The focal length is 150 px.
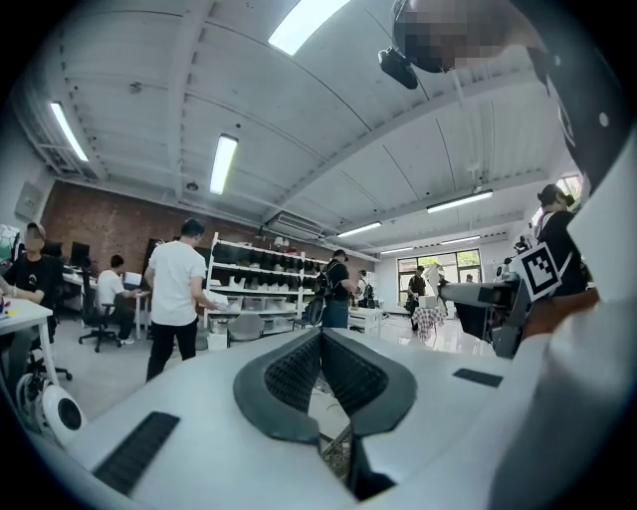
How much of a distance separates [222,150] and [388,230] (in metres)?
4.376

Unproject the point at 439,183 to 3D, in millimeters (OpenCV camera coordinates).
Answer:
(2103, -1240, 2056)

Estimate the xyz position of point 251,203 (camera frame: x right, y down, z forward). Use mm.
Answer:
(-1518, -1154, 3125)

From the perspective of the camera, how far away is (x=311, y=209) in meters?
3.363

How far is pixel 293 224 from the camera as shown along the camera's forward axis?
349.0 centimetres

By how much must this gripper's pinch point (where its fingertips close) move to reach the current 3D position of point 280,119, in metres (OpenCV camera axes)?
(-0.434, -1.559, 1.189)

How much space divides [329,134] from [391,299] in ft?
19.563

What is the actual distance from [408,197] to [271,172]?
8.461 ft

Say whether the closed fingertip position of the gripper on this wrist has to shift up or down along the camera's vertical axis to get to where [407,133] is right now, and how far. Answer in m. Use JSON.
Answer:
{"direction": "up", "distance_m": 1.491}

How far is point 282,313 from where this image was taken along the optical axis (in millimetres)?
3164

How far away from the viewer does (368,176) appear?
2.195 meters

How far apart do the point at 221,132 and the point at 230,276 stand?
93.81 inches

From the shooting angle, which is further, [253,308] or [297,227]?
[297,227]

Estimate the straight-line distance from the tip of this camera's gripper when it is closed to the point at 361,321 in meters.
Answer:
2.589

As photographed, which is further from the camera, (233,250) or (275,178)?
(233,250)

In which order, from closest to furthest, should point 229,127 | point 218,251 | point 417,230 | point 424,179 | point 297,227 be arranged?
point 229,127 < point 424,179 < point 218,251 < point 297,227 < point 417,230

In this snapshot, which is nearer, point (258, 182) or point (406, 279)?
point (258, 182)

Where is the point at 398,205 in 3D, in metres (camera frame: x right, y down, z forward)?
(1.710, -1.053, 2.910)

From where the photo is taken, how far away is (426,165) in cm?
175.3

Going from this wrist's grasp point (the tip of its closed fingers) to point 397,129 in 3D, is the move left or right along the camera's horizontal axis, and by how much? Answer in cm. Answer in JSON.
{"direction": "right", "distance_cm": 80.7}

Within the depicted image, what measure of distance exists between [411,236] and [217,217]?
220.30 inches

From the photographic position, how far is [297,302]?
3.474 metres

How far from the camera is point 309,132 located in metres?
1.498

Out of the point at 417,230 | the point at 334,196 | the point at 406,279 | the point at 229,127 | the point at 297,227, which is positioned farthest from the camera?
the point at 406,279

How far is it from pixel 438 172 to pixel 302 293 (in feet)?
11.760

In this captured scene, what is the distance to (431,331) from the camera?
2.824 meters

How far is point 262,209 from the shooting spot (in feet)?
11.090
